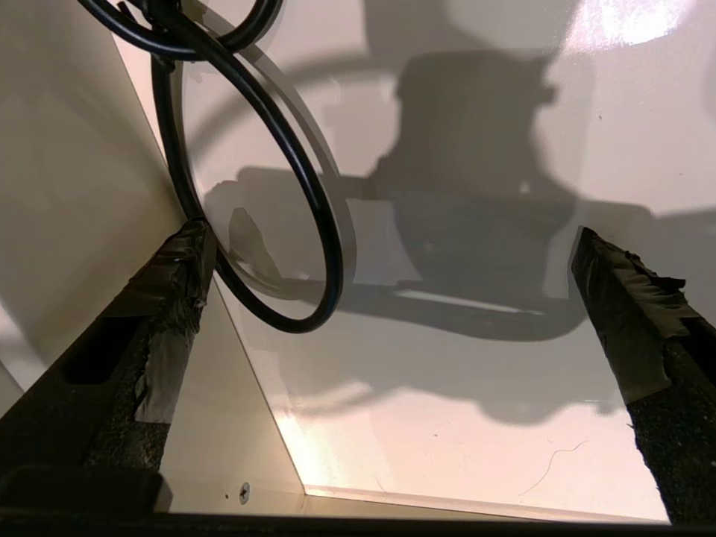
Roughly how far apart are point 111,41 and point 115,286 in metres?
0.065

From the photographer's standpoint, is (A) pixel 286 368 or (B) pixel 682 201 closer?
(B) pixel 682 201

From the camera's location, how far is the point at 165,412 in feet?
0.300

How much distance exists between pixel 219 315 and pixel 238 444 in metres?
0.050

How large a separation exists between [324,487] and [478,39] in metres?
0.198

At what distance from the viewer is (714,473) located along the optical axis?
73 mm

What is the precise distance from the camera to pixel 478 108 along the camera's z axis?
118mm

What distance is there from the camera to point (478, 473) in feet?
0.636

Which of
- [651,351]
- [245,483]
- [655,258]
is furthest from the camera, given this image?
[245,483]

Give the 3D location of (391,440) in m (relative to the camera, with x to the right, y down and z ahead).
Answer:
(0.014, 0.070, 0.195)

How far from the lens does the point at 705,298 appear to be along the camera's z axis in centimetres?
13.1

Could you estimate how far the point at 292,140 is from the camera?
11.8cm

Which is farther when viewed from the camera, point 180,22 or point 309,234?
point 309,234

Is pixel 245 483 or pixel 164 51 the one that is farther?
pixel 245 483

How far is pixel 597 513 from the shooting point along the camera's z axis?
0.192 metres

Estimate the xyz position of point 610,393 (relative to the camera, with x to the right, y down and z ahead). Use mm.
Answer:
(83, 41, 157)

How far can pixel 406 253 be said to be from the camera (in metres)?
0.145

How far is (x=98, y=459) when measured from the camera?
0.066 meters

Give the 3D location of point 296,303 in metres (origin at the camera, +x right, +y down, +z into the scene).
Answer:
(-0.021, 0.012, 0.165)

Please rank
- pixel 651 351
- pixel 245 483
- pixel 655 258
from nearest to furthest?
pixel 651 351
pixel 655 258
pixel 245 483

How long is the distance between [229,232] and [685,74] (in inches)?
5.00

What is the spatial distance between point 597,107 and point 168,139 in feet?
0.366

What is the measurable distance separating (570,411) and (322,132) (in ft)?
0.407
